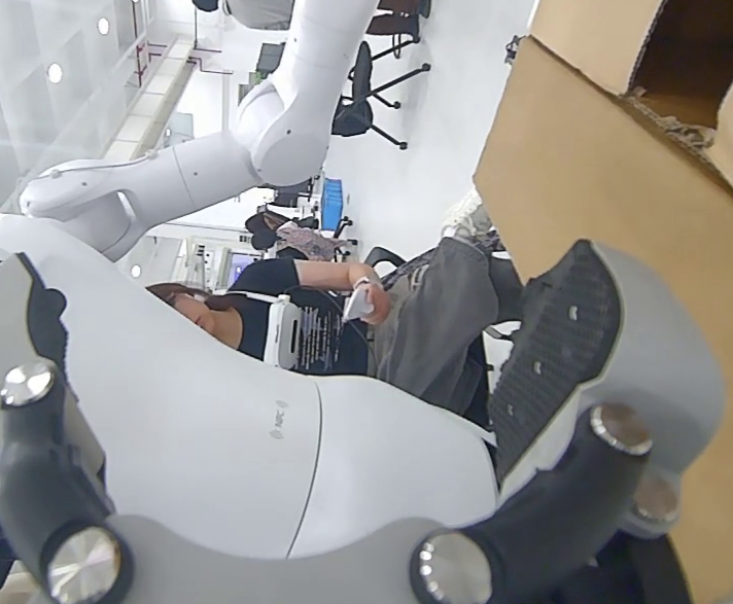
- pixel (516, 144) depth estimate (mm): 330
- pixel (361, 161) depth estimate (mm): 4196
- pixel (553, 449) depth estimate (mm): 84
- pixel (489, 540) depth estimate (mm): 69
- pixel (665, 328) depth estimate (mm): 85
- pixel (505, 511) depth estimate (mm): 75
